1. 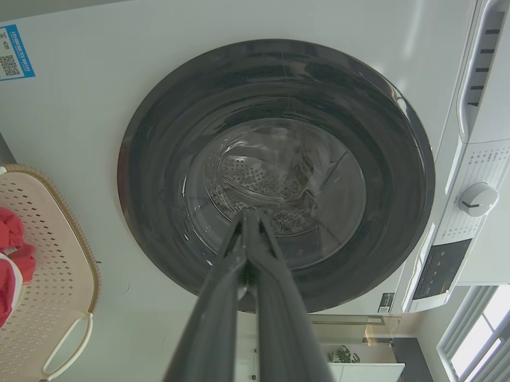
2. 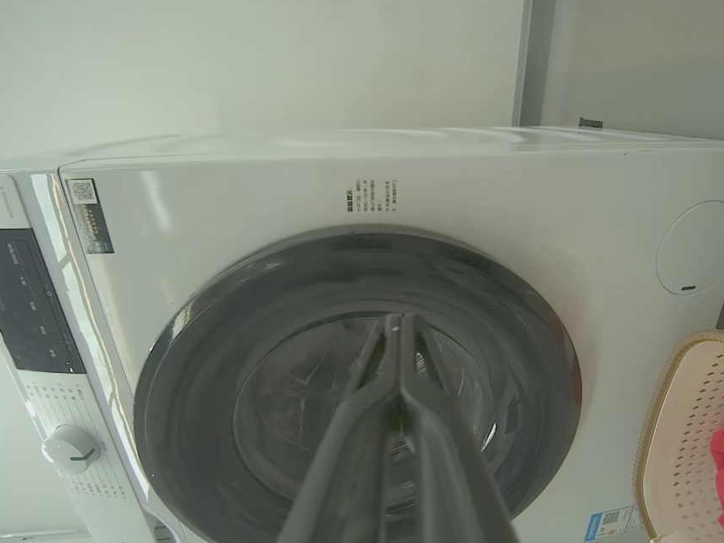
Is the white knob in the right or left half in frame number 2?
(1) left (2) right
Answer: 1
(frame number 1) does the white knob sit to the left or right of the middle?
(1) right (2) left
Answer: 1
